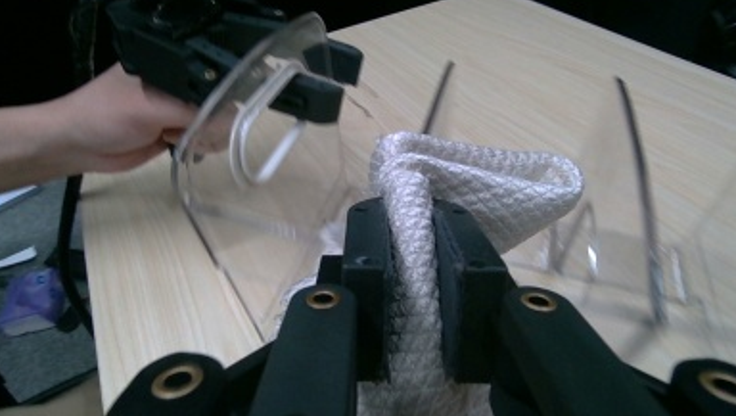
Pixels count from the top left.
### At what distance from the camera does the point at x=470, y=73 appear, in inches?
The depth is 17.8 inches.

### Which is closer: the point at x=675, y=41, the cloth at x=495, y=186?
The cloth at x=495, y=186 is nearer.

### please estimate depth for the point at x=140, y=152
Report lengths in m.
0.278 meters.

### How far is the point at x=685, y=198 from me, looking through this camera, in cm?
Close to 31.1 centimeters.

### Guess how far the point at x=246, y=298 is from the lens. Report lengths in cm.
Depth: 27.0 centimeters.

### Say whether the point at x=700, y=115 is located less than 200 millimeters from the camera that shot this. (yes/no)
no

